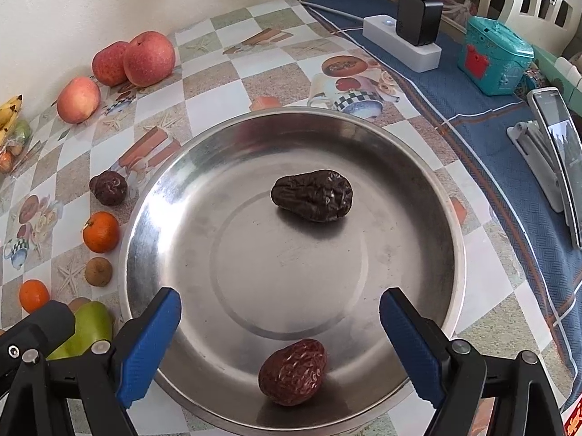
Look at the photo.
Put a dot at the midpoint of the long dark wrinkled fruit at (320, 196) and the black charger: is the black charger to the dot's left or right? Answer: Right.
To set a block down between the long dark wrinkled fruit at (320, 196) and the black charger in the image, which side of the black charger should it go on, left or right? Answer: Left.
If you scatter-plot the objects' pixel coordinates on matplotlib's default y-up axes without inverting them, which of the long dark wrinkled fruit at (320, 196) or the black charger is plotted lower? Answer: The black charger.
